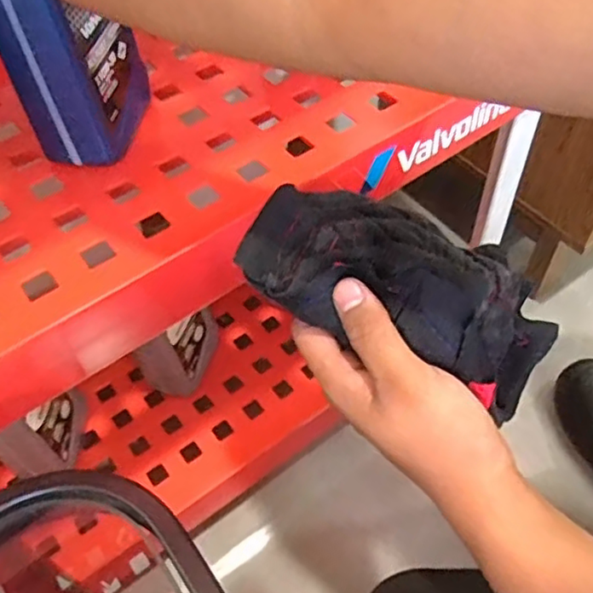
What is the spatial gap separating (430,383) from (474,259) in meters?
0.101

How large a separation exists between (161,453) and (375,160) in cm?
43.9

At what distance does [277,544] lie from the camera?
76.2 centimetres

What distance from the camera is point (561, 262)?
0.932 meters

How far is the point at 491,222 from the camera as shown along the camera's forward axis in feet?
2.242

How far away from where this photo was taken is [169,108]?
0.527 metres

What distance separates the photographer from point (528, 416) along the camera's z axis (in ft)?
2.725

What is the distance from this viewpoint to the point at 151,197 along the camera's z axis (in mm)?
466

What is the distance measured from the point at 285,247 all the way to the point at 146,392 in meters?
0.468

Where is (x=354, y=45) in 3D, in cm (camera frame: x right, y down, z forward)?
(2.0, -8.6, 21.2)

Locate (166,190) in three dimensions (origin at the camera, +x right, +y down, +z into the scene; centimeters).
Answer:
(-9.9, -8.0, 46.8)

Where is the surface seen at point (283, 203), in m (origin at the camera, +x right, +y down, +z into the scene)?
(-0.008, -0.056, 0.368)

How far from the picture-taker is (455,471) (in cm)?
29.6

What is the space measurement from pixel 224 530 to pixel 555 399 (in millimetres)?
470

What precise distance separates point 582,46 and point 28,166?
435 mm

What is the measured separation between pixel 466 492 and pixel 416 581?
5.01 inches

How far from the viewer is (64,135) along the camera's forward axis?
0.457 meters

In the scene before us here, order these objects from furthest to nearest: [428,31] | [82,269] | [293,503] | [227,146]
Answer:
[293,503]
[227,146]
[82,269]
[428,31]

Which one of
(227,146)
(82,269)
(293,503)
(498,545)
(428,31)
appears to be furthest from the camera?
(293,503)

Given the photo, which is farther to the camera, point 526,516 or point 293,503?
point 293,503

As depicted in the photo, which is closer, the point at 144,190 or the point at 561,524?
the point at 561,524

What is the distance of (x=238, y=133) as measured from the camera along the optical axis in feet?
1.633

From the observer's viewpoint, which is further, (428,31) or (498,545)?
(498,545)
